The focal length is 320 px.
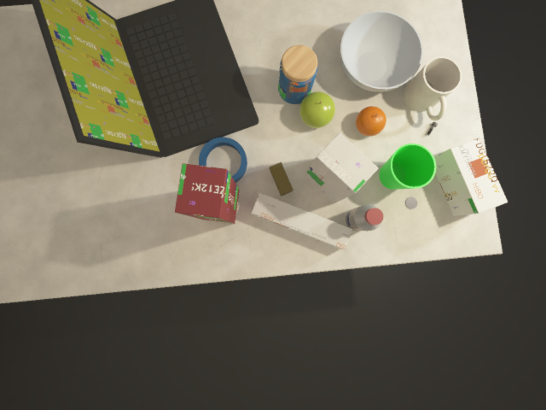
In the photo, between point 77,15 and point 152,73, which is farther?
point 152,73

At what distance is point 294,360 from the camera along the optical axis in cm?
127.0

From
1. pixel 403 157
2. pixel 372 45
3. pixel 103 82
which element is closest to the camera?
pixel 103 82

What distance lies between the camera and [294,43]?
2.309 ft

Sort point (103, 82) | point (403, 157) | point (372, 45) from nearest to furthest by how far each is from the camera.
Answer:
point (103, 82)
point (403, 157)
point (372, 45)

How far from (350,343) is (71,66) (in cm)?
127.0

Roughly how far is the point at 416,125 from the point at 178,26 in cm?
56.1

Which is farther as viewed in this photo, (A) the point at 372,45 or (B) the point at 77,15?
(A) the point at 372,45

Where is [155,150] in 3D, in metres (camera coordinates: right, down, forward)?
(-0.238, -0.110, 0.642)

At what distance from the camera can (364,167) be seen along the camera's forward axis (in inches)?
20.08

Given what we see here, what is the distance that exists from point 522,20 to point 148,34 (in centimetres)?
164.9

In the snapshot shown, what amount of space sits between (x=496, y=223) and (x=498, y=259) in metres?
0.82

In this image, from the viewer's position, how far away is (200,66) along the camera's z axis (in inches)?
26.87

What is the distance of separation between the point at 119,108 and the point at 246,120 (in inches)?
9.65

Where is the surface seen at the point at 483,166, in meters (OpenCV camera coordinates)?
(0.398, -0.072, 0.601)

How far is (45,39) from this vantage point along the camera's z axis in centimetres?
48.8

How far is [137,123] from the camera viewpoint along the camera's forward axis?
0.62m

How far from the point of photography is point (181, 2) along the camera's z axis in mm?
696

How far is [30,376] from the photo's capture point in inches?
49.10

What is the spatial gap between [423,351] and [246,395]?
73.4cm

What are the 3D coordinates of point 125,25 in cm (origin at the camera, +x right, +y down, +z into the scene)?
(-32.0, -39.0, 68.9)

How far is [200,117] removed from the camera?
26.39 inches
